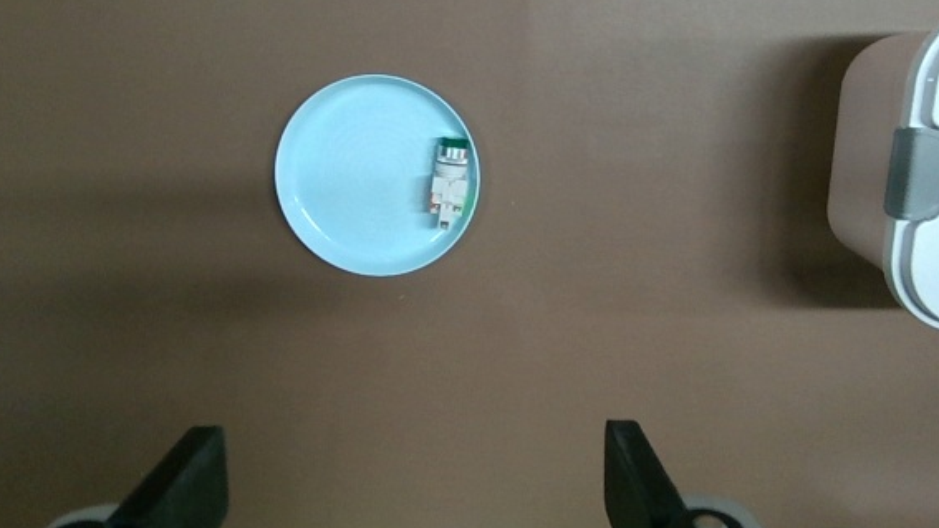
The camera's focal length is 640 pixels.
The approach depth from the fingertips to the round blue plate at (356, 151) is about 433 mm.
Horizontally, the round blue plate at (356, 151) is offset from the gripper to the left.
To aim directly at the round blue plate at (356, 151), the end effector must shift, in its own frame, up.
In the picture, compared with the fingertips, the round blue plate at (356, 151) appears higher.
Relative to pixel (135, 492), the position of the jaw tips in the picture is higher.
